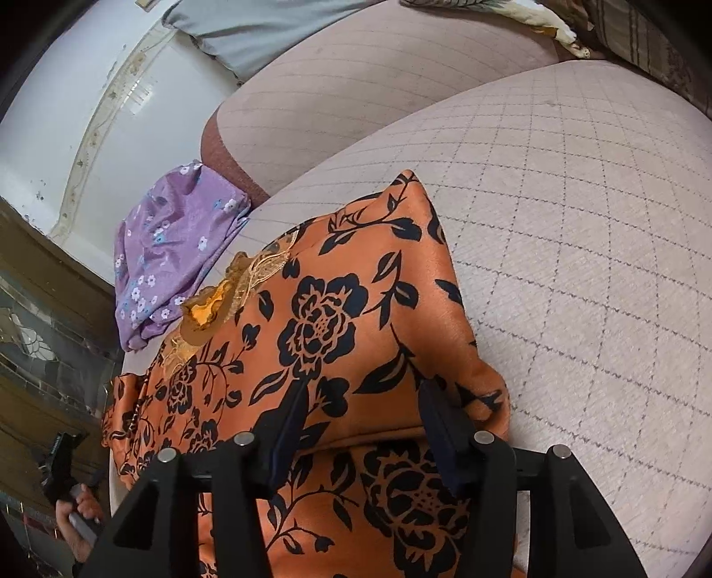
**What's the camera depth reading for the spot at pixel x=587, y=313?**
0.110 m.

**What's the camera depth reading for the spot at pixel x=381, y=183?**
0.260 m.

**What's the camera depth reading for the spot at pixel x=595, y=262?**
0.116 m.

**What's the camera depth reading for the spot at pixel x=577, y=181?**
0.141 m.

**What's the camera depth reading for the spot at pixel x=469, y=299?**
0.153 m.

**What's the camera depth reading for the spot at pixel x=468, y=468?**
0.066 m.

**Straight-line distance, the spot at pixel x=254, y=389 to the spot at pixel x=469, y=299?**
0.153 m.

